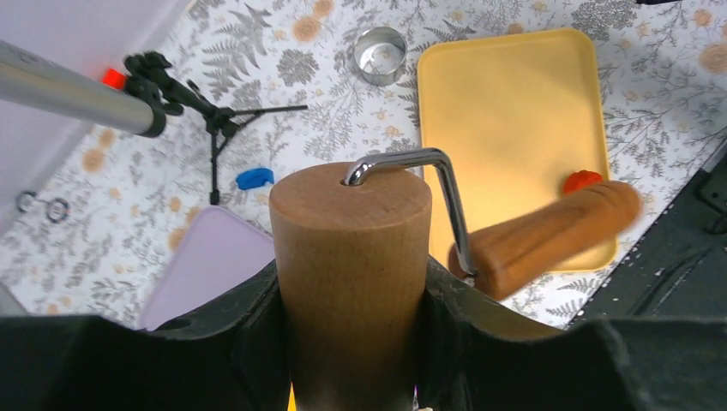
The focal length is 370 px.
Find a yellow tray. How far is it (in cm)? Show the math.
Pixel: (511, 115)
Opposite edges: (422, 141), (602, 120)
Size in pixels = sqrt((602 - 422)**2 + (141 - 120)**2) = 181 px
Physical size ~ 22.2 cm
Depth = focal length * physical size / size in pixels = 370 * 22.2 / 181 = 45.4 cm
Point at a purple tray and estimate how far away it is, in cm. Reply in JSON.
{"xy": [225, 252], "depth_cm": 51.3}
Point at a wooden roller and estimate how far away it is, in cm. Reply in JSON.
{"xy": [349, 230], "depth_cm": 7.4}
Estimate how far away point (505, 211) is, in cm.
46.3
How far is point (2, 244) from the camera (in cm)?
57.9
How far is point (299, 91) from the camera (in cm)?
52.7
